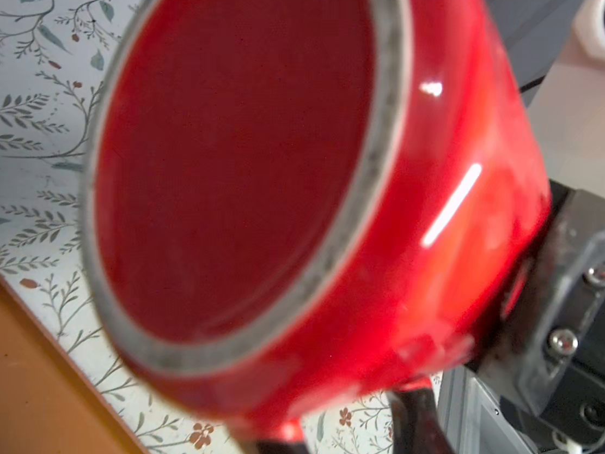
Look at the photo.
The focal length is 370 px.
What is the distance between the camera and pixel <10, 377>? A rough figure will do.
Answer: around 25 cm
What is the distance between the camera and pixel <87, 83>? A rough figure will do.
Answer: around 41 cm
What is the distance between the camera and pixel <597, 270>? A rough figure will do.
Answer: around 9 cm
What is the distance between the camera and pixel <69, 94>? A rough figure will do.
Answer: around 39 cm
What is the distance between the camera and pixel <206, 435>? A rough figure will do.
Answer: around 31 cm
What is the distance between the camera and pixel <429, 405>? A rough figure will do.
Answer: around 8 cm
